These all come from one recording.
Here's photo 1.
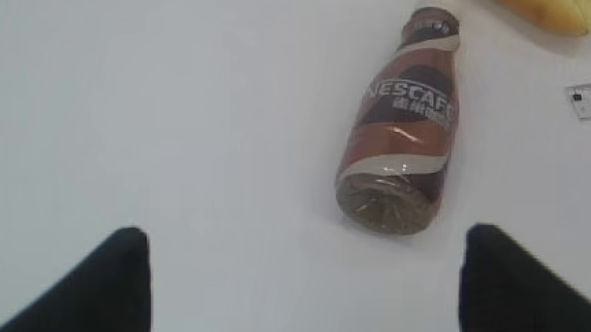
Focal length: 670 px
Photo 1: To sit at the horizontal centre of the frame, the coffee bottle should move left.
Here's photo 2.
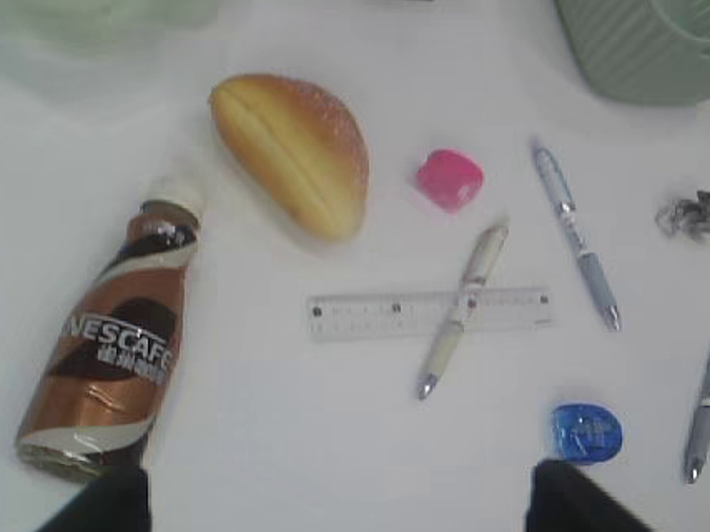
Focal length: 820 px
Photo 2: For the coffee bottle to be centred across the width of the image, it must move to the right.
